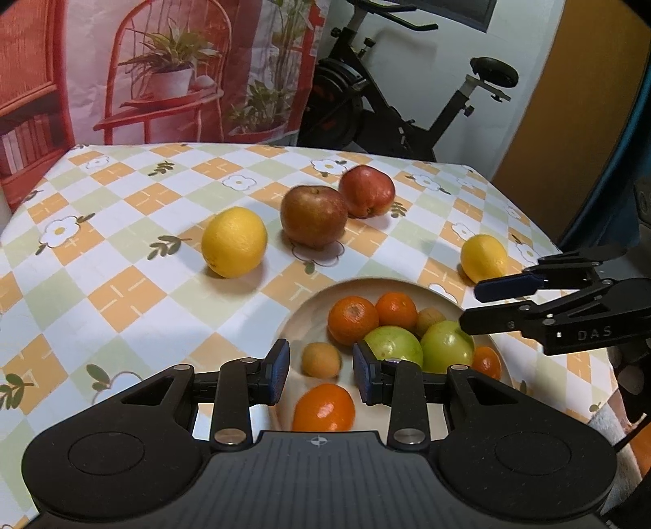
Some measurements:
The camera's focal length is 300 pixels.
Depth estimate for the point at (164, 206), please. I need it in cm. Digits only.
31.2
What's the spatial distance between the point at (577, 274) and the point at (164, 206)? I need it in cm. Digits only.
40.8
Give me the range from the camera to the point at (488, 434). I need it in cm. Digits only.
5.6
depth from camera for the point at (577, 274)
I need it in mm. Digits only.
171
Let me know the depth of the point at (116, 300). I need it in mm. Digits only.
216
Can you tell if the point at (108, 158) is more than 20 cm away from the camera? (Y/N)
Y
